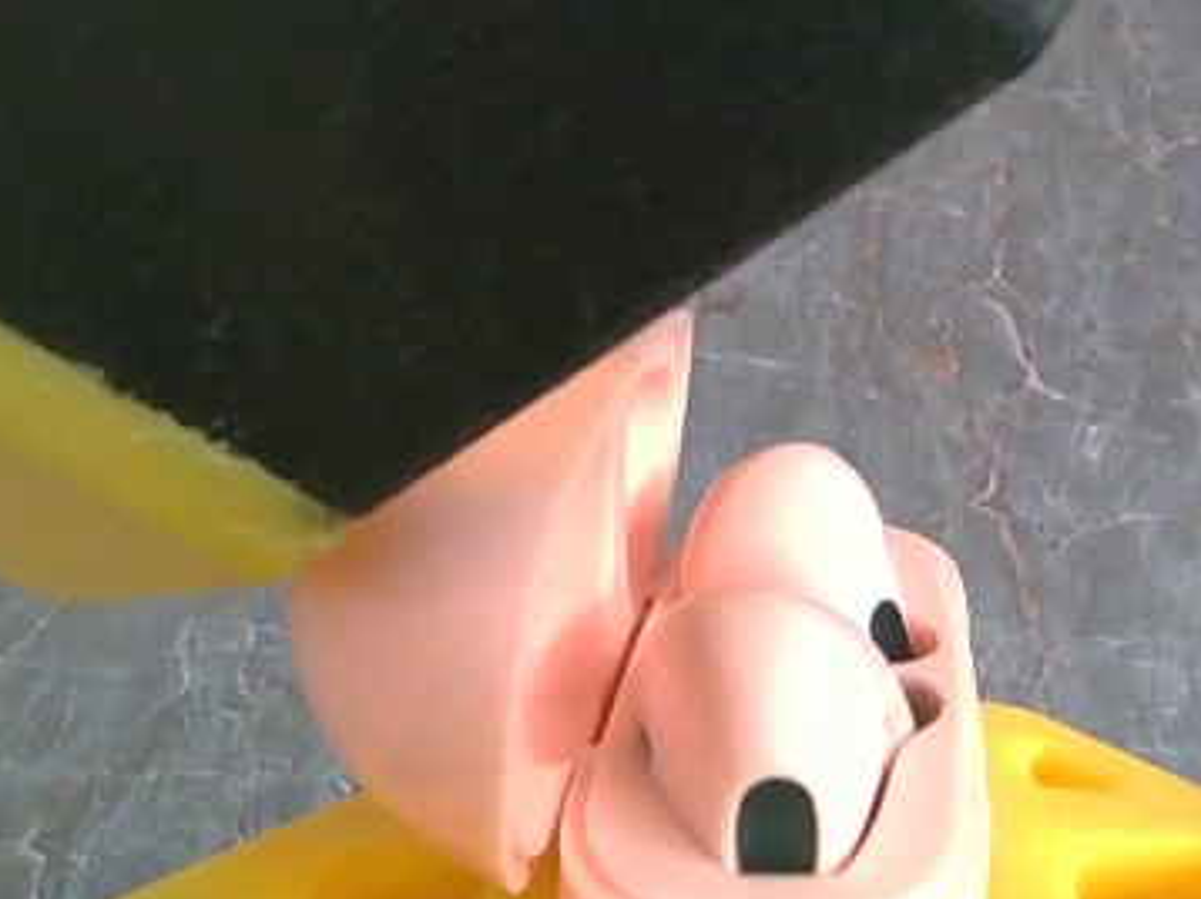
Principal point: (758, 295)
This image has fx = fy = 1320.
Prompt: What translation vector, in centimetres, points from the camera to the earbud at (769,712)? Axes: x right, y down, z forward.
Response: (0.0, 1.8, 5.6)

